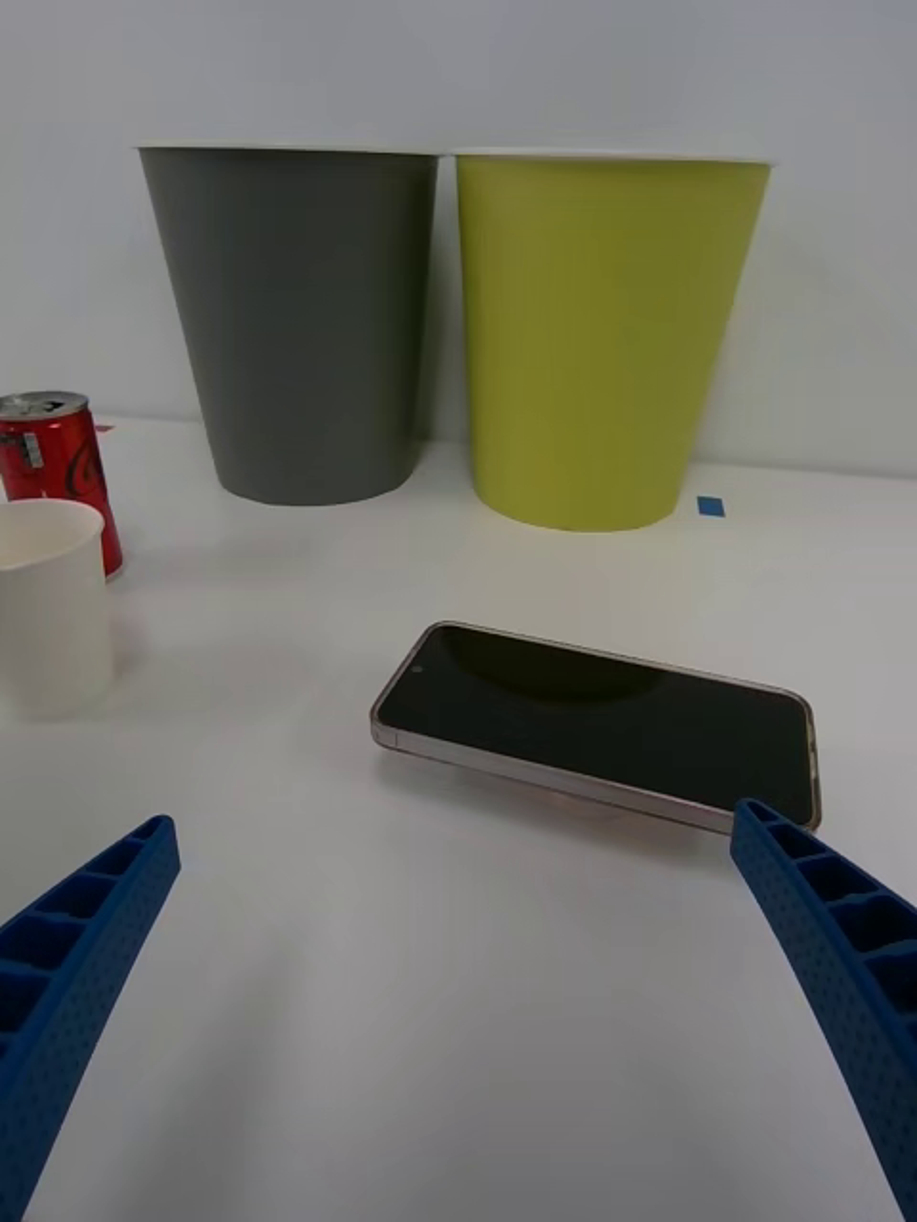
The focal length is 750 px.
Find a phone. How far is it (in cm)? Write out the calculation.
Position in the image: (597, 720)
Edge pixels: (386, 684), (818, 775)
Size in pixels = √((818 − 386)² + (775 − 684)²) = 441 px
Real size ≈ 16.3 cm
Distance = focal length × real size ÷ size in pixels = 750 × 16.3 ÷ 441 = 27.7 cm
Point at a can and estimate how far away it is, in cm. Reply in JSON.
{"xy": [56, 474], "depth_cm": 39.8}
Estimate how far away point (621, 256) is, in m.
0.421
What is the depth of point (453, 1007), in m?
0.226
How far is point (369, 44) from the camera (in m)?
0.541
